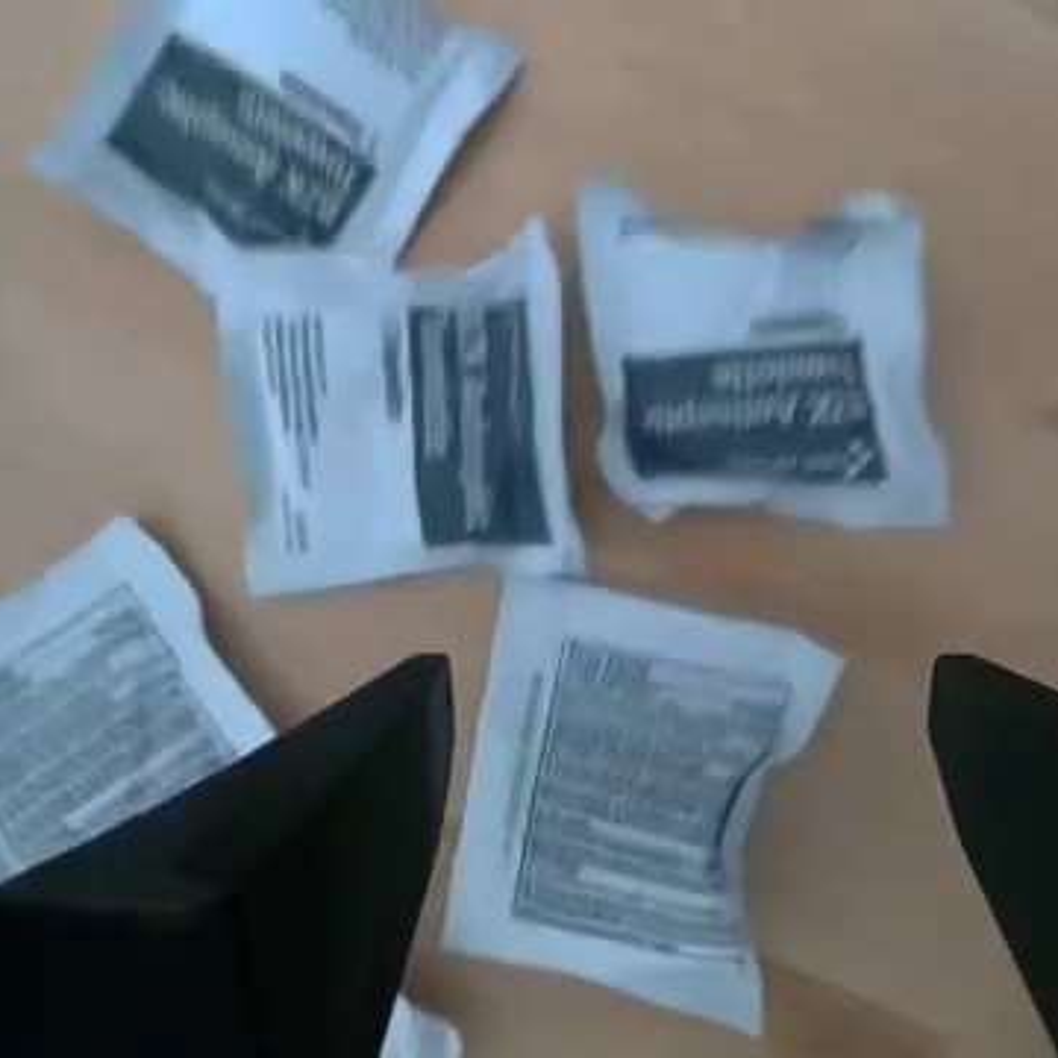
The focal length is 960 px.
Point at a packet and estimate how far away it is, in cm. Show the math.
Location: (756, 333)
Edge pixels: (595, 357), (924, 357)
Size in pixels = 924 - 595 = 329 px
Physical size ≈ 4.6 cm
Distance = focal length · physical size / size in pixels = 960 · 4.6 / 329 = 13.4 cm
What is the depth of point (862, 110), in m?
0.139
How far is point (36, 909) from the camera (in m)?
0.041
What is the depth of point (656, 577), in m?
0.139
